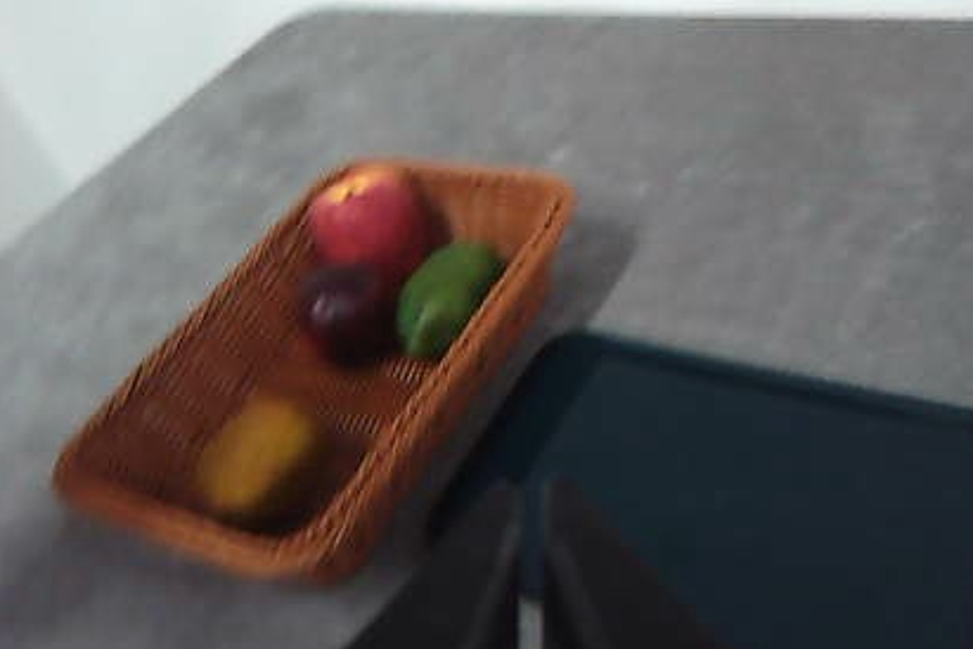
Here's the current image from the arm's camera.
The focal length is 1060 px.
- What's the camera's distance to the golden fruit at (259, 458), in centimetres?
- about 52.6 cm
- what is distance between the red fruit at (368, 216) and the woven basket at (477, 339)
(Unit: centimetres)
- about 13.0 cm
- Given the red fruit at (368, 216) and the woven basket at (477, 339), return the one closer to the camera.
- the woven basket
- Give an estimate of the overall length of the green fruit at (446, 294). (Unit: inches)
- about 2.9 in
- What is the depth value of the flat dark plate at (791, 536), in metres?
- about 0.481 m
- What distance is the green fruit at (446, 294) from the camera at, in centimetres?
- about 58.6 cm
